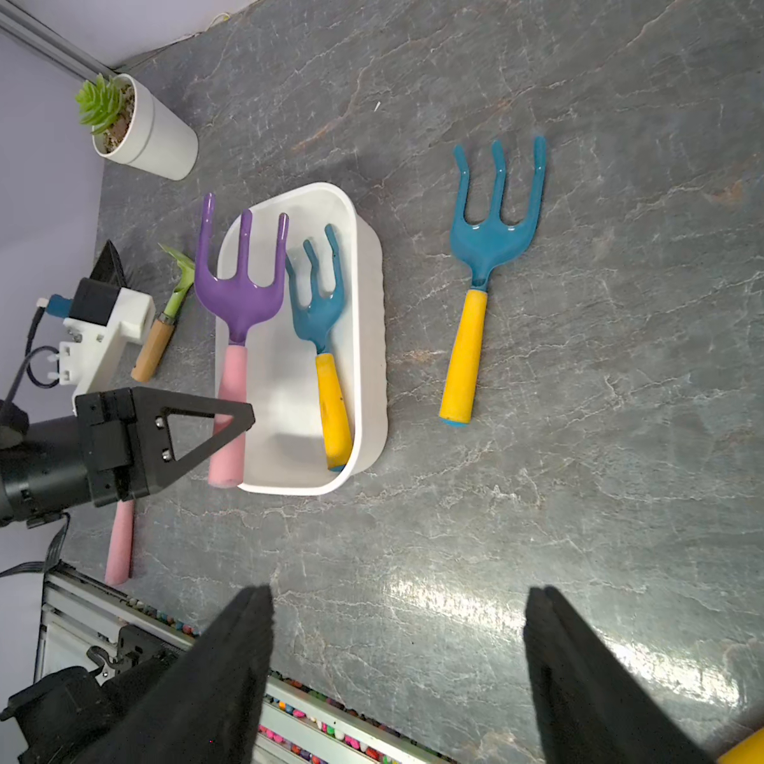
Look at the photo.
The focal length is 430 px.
How far must I translate sideways so my jaws align with the loose blue rake seen at <491, 230>?
[A] left: 77 mm
[B] right: 77 mm

[B]

Would a 190 mm advance of the TCP along its approach vector fall short of the storage box seen at <375, 370>?
[A] No
[B] Yes

[B]

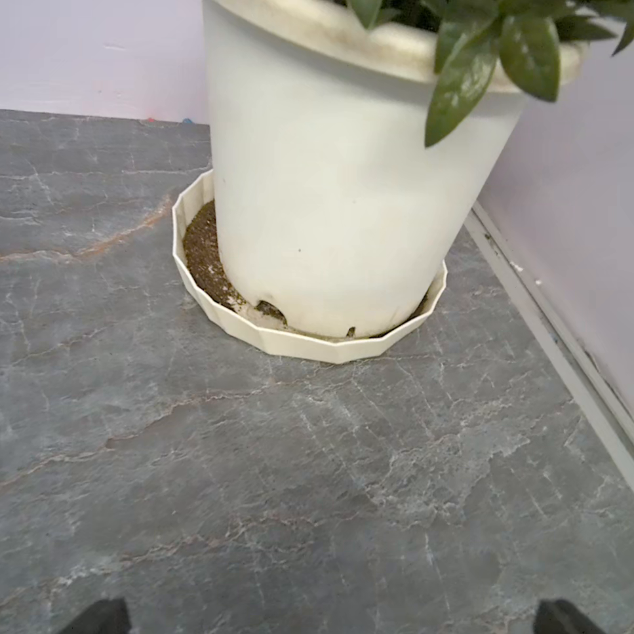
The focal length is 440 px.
How far must I translate sideways so my jaws align with the large potted plant seen at <341, 201>? A rough figure will do.

right: 5 mm

Would a 60 mm advance of the TCP along its approach vector fall short of the large potted plant seen at <341, 201>?
[A] No
[B] Yes

[B]

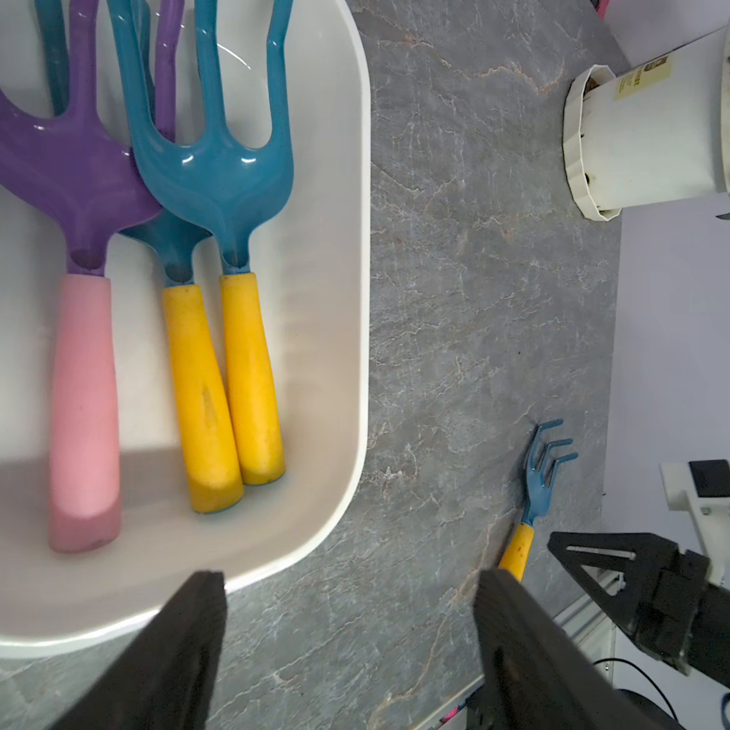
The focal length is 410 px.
How far must I translate sideways so my jaws align with the purple rake seen at <52, 145>?
[A] right: 107 mm
[B] left: 107 mm

[B]

